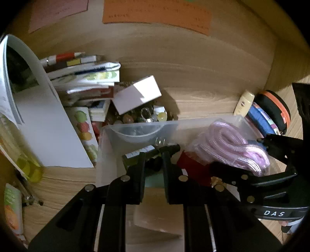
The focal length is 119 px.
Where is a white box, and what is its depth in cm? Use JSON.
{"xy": [137, 95], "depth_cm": 17.2}
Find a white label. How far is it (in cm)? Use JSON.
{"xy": [135, 154], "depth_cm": 16.0}
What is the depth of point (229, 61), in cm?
22.3
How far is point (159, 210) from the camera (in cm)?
9.5
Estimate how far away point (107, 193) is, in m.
0.062
